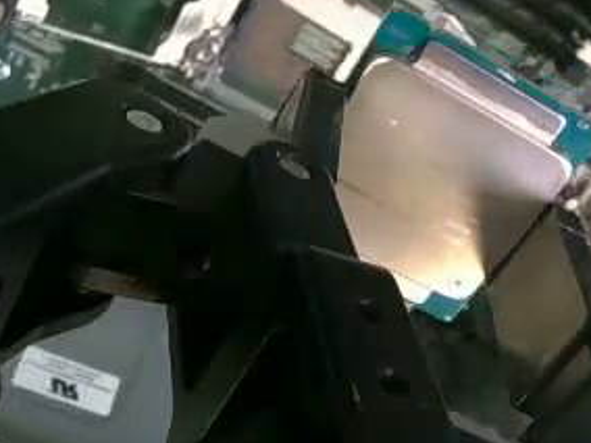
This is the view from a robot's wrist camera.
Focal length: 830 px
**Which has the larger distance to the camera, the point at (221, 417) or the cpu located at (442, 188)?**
The farther one is the cpu located at (442, 188).

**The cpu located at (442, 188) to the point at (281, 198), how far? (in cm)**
Roughly 4.9 centimeters.

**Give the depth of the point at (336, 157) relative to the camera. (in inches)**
Looks like 4.9 inches.

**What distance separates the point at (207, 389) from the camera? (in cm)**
Its depth is about 9.8 centimeters.

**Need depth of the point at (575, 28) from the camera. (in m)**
I'd say 0.287 meters.

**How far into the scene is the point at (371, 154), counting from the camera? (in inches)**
5.6 inches, roughly.

